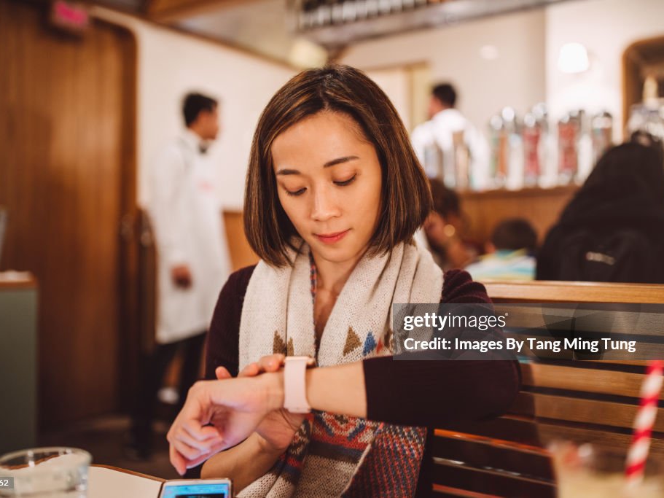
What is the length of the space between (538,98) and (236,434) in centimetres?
425

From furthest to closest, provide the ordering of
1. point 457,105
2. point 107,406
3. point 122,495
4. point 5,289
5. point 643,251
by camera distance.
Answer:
point 457,105 → point 107,406 → point 5,289 → point 643,251 → point 122,495

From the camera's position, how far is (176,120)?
13.7ft

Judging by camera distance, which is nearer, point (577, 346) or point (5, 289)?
point (577, 346)

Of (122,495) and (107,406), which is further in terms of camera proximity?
(107,406)

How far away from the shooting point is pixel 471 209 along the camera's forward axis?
9.90ft

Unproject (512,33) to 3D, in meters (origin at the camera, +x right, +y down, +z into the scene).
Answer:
(1.35, -1.61, 4.57)

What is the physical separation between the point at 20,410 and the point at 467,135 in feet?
8.04

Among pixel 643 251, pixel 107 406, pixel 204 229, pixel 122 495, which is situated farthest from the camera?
pixel 107 406

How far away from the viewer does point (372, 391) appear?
79cm

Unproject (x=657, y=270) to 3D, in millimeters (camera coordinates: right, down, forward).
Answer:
(873, 59, 1650)

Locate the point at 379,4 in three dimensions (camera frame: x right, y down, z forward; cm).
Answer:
(23, -120, 299)

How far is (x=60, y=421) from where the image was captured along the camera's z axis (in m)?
3.51

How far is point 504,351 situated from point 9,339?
2.08 metres

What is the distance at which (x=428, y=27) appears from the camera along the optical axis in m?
3.05

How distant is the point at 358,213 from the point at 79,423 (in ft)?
10.6

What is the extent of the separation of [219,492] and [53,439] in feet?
9.87

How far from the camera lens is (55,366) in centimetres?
351

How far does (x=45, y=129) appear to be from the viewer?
11.3 feet

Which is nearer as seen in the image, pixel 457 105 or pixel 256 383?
pixel 256 383

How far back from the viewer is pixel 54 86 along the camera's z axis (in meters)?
3.49

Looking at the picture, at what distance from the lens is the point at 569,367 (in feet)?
3.39

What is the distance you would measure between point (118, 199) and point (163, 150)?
3.15 ft
